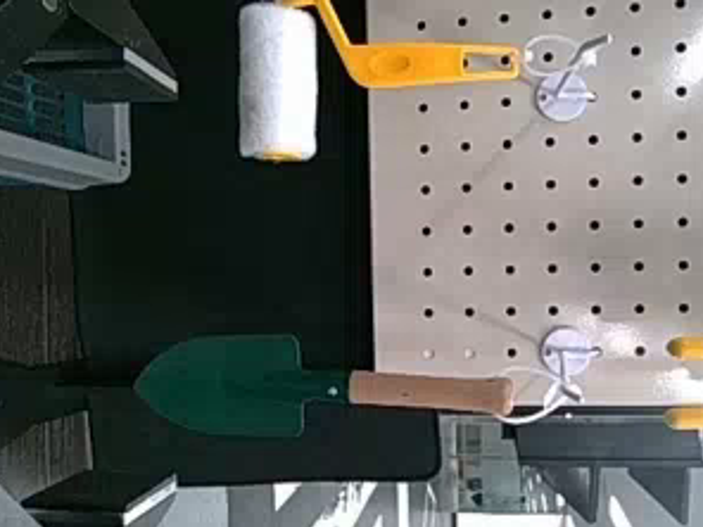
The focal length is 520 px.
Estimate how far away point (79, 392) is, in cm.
41.0
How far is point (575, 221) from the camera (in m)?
0.350
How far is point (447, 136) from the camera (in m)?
0.359
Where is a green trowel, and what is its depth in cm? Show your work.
Position in the image: (314, 388)
Endpoints: (136, 385), (511, 385)
Size in the image = 511 - 136 = 375 px
True size ≈ 21.1 cm
Depth = focal length * true size / size in the image = 520 * 21.1 / 375 = 29.3 cm
